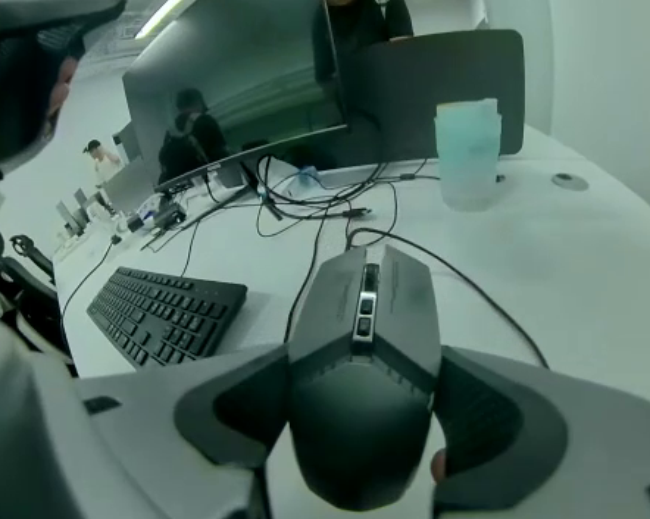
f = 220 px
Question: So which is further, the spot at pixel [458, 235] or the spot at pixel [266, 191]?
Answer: The farther one is the spot at pixel [266, 191].

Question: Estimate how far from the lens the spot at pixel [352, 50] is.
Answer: Looks like 30.5 centimeters.

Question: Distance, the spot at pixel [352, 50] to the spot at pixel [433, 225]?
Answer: Around 35.8 centimeters, point to point.

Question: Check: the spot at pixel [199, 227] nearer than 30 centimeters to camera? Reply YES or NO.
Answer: NO.

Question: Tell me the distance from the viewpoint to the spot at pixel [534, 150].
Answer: It's 32.5 centimeters away.

